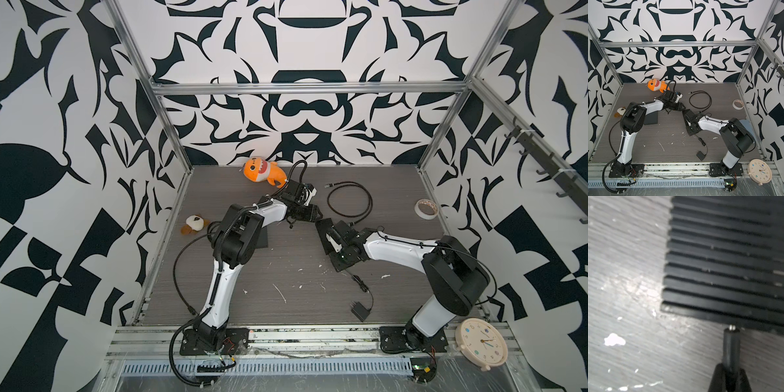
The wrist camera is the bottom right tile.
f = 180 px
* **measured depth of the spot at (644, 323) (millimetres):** 103
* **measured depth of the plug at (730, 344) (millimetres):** 84
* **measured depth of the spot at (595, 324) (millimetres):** 112
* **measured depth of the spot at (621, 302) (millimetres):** 103
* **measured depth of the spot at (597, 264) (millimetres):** 101
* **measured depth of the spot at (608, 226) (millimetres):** 93
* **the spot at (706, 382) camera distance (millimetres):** 103
